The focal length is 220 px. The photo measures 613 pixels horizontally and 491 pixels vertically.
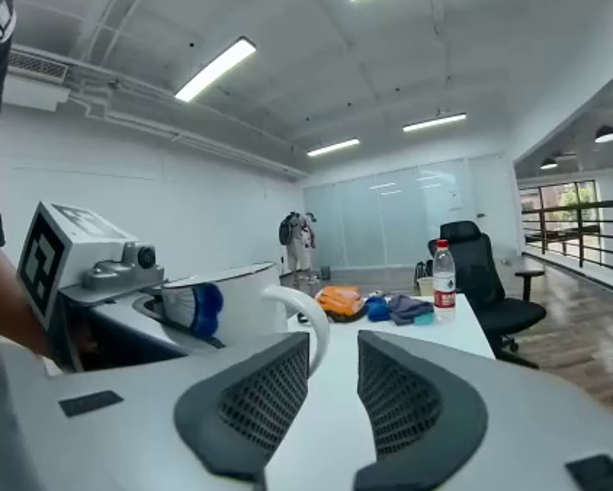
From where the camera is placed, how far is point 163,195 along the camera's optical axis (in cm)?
331.2

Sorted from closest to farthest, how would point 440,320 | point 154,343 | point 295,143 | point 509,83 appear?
1. point 154,343
2. point 440,320
3. point 509,83
4. point 295,143

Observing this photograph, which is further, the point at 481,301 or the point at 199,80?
the point at 199,80

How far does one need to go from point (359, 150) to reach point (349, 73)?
2352 millimetres

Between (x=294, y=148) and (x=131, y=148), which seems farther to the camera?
(x=294, y=148)

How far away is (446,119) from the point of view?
3260 mm

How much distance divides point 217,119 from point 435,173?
4.865 m

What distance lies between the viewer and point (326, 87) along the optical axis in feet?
11.835

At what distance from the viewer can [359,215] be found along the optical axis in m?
5.412

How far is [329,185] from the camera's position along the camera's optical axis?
5.879m

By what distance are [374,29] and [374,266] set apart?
4.802 meters

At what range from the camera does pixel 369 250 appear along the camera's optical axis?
5.297m

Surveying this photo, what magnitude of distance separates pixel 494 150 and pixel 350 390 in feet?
19.132

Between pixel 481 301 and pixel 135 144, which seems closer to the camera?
pixel 481 301

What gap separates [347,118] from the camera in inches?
176.25

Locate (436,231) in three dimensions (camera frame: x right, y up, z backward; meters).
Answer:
(2.956, 0.275, -4.484)

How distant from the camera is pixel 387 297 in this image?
0.769m

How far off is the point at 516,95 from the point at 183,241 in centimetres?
673.5

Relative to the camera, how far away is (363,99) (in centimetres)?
399.5

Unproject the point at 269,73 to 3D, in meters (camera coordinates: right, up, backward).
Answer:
(-0.701, 2.907, -3.099)

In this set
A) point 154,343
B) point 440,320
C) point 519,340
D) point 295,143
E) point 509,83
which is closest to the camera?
point 154,343

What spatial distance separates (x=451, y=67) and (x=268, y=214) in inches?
198.95

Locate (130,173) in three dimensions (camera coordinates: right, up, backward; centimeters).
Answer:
(-275.0, 103.3, -283.2)
